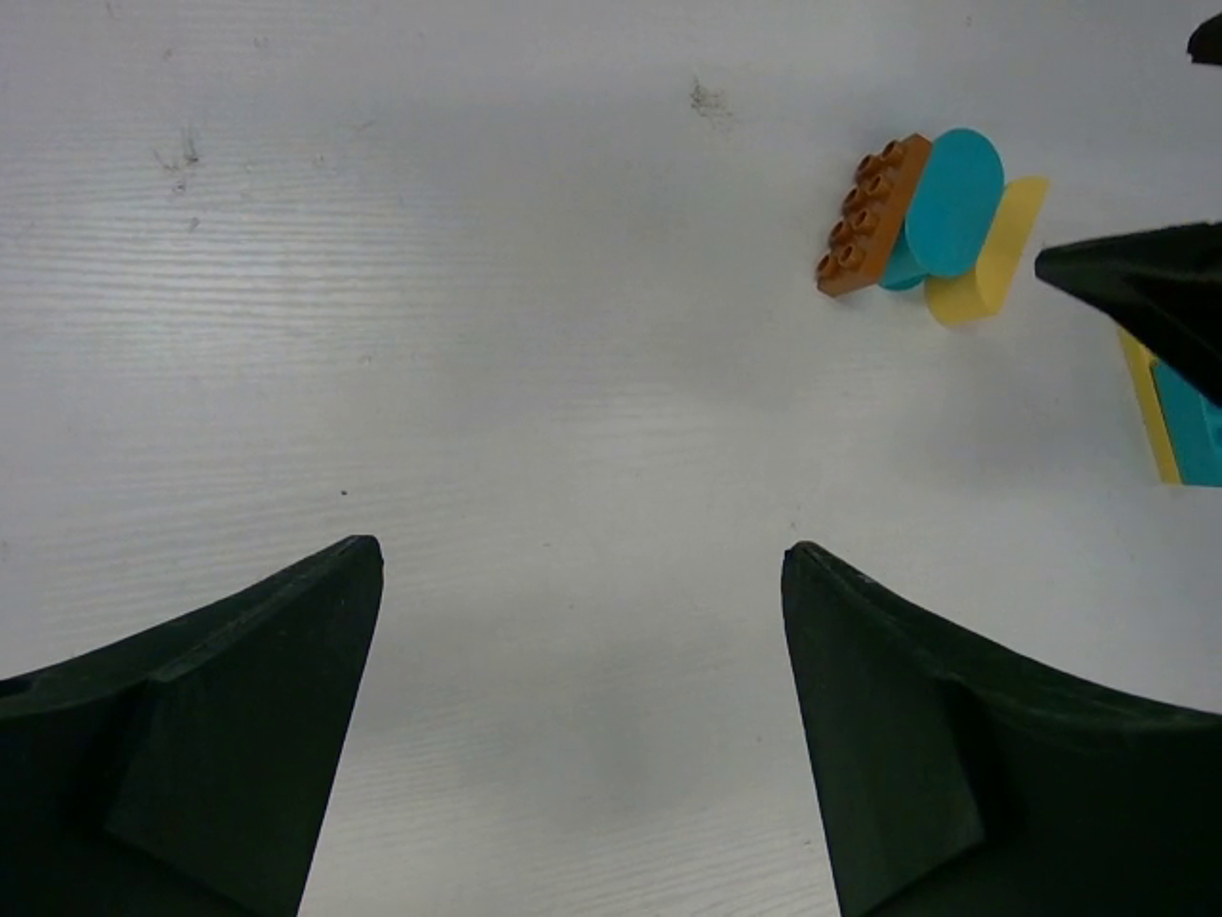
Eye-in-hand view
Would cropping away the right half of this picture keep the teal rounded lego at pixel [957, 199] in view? No
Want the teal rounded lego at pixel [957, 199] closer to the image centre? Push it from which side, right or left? Right
